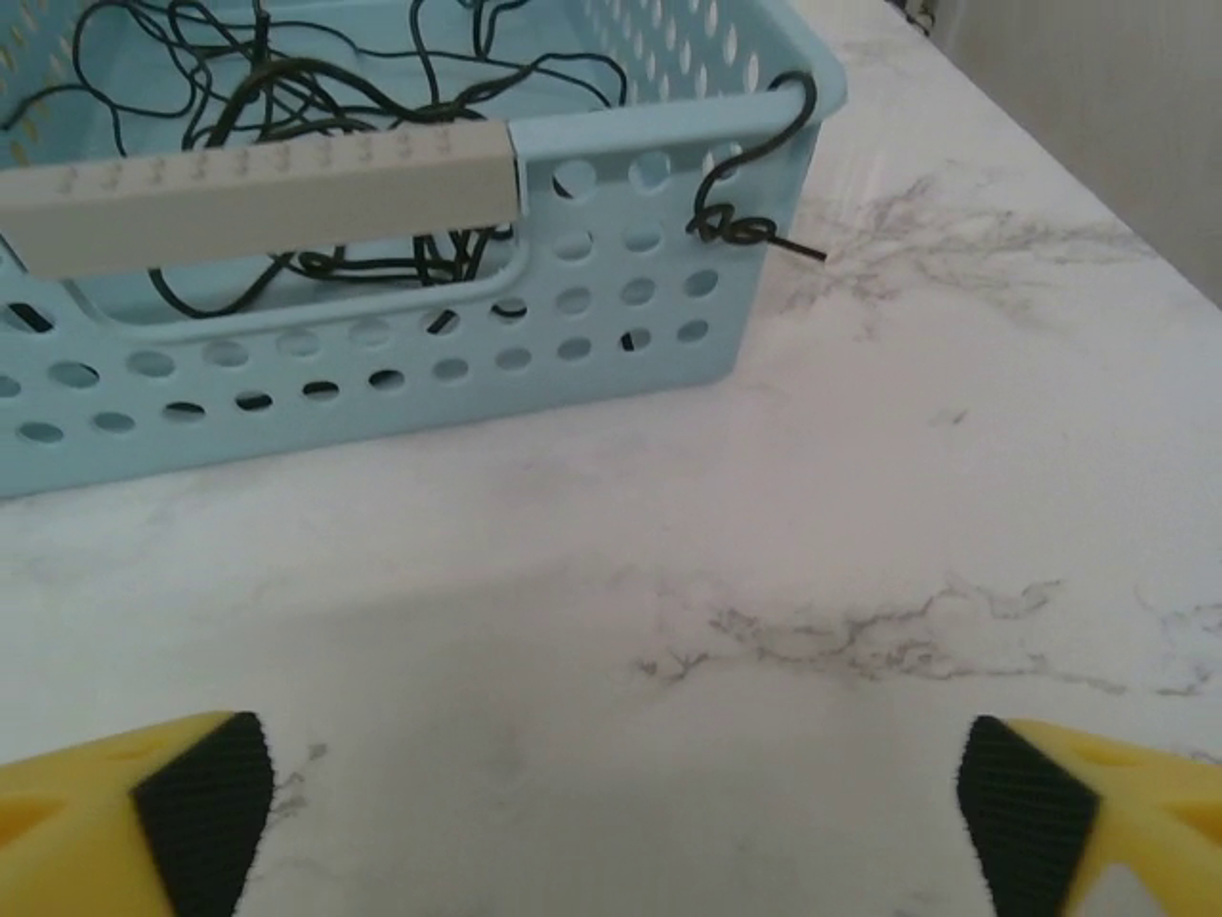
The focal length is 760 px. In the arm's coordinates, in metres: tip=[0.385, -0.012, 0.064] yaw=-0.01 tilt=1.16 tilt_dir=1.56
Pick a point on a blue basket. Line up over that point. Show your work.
Blue basket: at (608, 304)
Spot straight below the gripper: (613, 855)
Error right in the image ≈ -0.002 m
Error up in the image ≈ 0.102 m
Image right, in the arm's axes = (cos(yaw), sin(yaw)) = (cos(-0.01), sin(-0.01)) = (1.000, -0.010)
Image up, in the arm's axes = (-sin(yaw), cos(yaw)) = (0.010, 1.000)
Move = error right × image right + error up × image up = -0.002 × (1.000, -0.010) + 0.102 × (0.010, 1.000) = (-0.001, 0.102) m
Target = tip + move = (0.385, -0.012) + (-0.001, 0.102) = (0.384, 0.090) m
Length of the move = √((-0.001)² + 0.102²) = 0.102 m
Lined up to begin with (within 0.02 m)? 0.102 ≥ 0.02, so no
